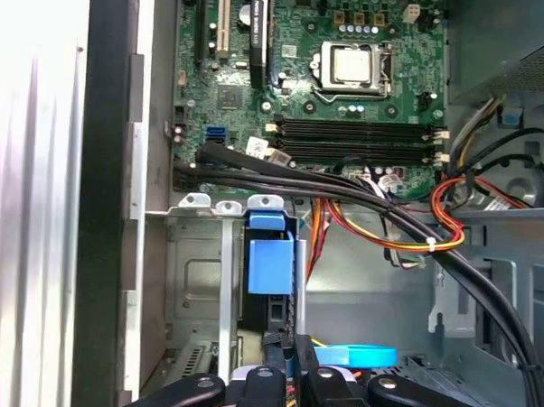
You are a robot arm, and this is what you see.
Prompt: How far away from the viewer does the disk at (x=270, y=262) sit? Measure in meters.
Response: 0.172m

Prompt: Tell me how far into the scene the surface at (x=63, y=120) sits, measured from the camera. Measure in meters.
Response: 0.327m

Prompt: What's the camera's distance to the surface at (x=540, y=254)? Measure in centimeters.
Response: 21.5cm

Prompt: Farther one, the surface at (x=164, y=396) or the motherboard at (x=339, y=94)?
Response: The motherboard at (x=339, y=94)

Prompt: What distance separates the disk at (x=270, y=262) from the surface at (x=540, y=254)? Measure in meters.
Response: 0.169m

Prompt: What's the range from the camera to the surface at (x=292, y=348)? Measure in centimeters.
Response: 15.2cm

